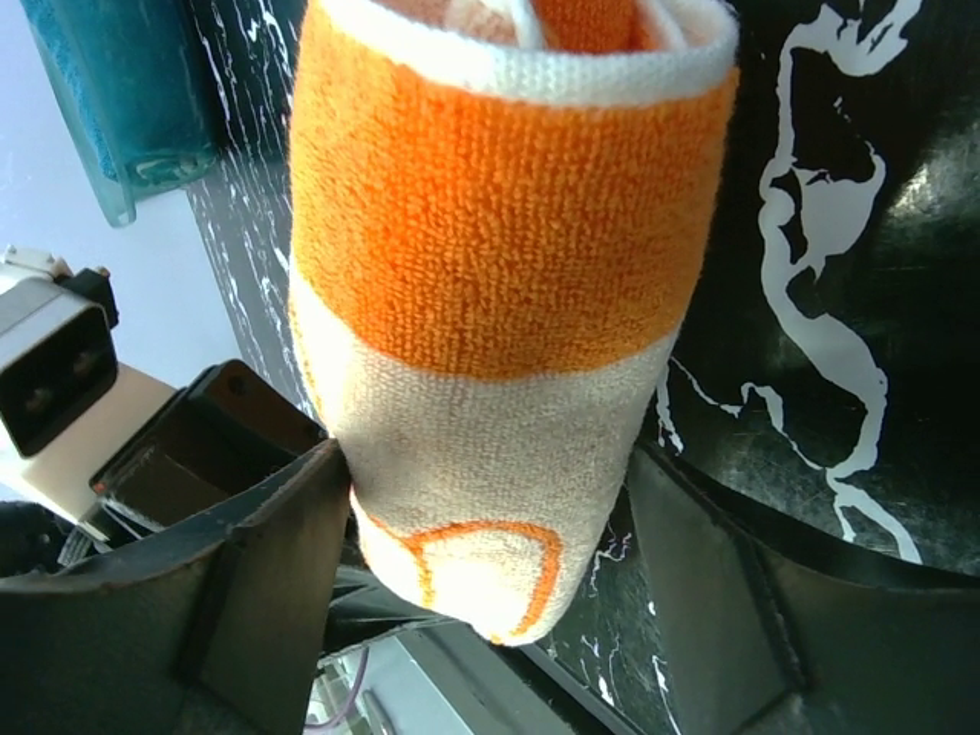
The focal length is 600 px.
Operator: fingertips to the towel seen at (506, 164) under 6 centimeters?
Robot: nope
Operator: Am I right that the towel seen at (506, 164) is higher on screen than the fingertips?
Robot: yep
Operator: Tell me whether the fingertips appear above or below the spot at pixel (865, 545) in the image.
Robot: above
